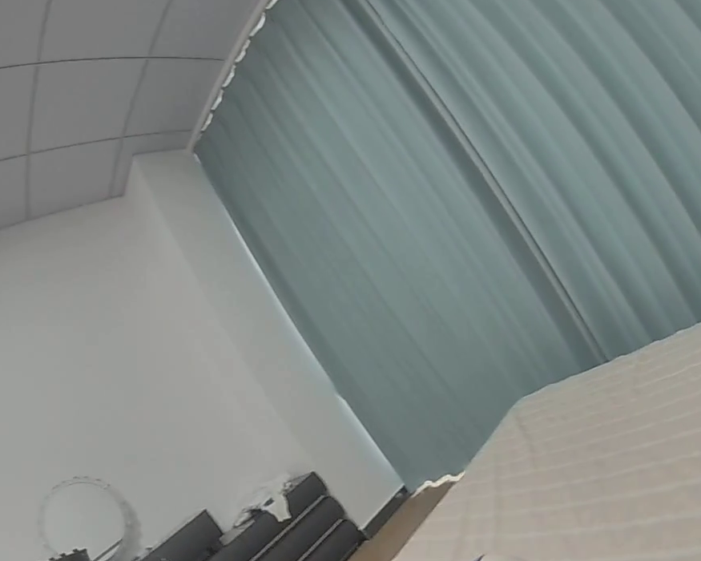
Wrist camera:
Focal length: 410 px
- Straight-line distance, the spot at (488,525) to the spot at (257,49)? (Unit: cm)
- About 269.6 centimeters, straight-line.
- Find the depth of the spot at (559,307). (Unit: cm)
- Roughly 155.8 centimeters from the viewpoint.
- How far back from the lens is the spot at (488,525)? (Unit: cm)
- That's 78.1 centimeters.
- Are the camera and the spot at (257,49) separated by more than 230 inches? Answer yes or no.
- No
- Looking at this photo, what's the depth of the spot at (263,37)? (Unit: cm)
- About 238.8 centimeters from the camera.
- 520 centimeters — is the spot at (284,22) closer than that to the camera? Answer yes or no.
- Yes
